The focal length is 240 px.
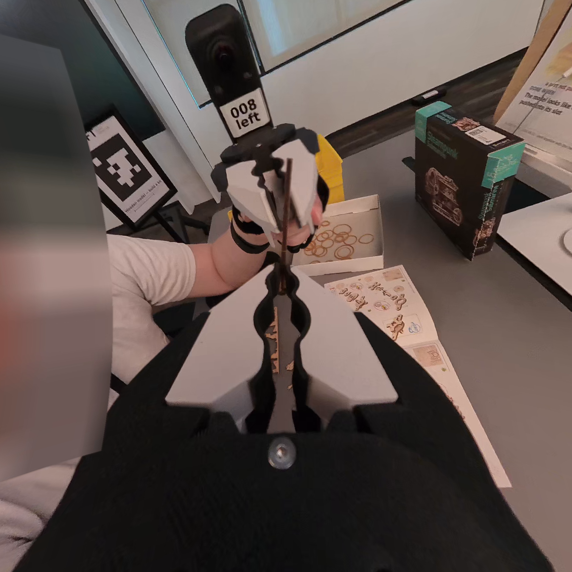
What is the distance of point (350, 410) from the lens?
2.46 inches

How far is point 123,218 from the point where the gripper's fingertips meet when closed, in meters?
0.89

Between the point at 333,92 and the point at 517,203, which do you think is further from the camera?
the point at 333,92

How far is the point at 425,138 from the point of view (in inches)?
15.27

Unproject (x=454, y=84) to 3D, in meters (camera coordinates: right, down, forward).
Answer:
(1.731, -2.064, 2.462)

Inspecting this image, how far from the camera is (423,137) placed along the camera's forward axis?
1.290 ft

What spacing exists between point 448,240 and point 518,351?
206 mm

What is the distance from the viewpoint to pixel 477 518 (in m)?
0.04

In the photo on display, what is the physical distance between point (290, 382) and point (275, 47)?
115.07 inches

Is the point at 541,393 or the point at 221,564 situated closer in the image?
the point at 221,564

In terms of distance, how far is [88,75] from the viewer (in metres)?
1.05

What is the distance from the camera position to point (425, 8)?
2053 mm

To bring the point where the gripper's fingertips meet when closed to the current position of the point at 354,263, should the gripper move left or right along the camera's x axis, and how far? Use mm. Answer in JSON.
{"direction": "right", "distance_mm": 125}

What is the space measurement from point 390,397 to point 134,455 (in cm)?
6.3

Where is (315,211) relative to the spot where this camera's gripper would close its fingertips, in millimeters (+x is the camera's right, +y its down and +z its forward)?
(25, -45, 33)

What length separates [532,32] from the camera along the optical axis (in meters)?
2.24

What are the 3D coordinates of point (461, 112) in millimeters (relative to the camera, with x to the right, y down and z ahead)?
(246, -244, 338)

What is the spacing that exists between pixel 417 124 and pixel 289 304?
1.233ft

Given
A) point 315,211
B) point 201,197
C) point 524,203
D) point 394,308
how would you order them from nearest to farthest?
point 315,211 → point 394,308 → point 524,203 → point 201,197

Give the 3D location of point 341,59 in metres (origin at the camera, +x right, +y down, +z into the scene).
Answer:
(0.518, -2.097, 2.224)

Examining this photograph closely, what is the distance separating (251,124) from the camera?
22.8cm

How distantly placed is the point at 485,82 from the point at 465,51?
0.35 m

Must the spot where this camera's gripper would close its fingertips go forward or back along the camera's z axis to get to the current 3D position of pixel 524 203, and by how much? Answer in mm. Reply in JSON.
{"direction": "forward", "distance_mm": 258}

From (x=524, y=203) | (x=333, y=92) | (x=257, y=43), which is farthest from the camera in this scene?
(x=333, y=92)

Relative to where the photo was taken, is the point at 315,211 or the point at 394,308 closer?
the point at 315,211

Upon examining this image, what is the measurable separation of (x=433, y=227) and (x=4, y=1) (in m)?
1.68

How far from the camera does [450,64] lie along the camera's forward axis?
7.643ft
